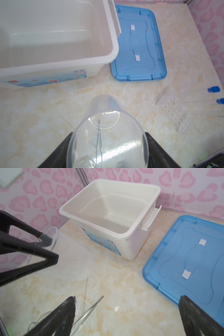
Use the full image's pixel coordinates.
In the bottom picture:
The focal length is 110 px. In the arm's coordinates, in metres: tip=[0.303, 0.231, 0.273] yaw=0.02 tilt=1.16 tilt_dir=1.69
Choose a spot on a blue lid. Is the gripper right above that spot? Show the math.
Blue lid: pixel (206, 261)
Spot straight below the gripper: (146, 322)
Offset right in the picture ≈ 0.215 m
Offset up in the picture ≈ 0.152 m
Picture right, in the arm's axes = (cos(yaw), sin(yaw)) = (cos(0.02), sin(0.02)) = (1.000, 0.020)
Picture up, in the arm's axes = (-sin(yaw), cos(yaw)) = (-0.020, 1.000)
Move = offset right × picture right + offset up × picture up = 0.215 × (1.000, 0.020) + 0.152 × (-0.020, 1.000) = (0.212, 0.156) m
Target = tip + move = (0.303, 0.231) + (0.212, 0.156) = (0.515, 0.387) m
Distance to move = √(0.212² + 0.156²) = 0.263 m
Lined up (within 0.02 m)? 0.263 ≥ 0.02, so no
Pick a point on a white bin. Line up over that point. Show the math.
White bin: pixel (132, 247)
Spot straight below the gripper: (146, 322)
Offset right in the picture ≈ -0.017 m
Offset up in the picture ≈ 0.178 m
Picture right, in the arm's axes = (cos(yaw), sin(yaw)) = (cos(0.02), sin(0.02)) = (1.000, 0.020)
Picture up, in the arm's axes = (-sin(yaw), cos(yaw)) = (-0.020, 1.000)
Move = offset right × picture right + offset up × picture up = -0.017 × (1.000, 0.020) + 0.178 × (-0.020, 1.000) = (-0.021, 0.178) m
Target = tip + move = (0.303, 0.231) + (-0.021, 0.178) = (0.282, 0.409) m
Distance to move = √((-0.021)² + 0.178²) = 0.179 m
Lined up before moving (within 0.02 m)? 0.179 ≥ 0.02, so no
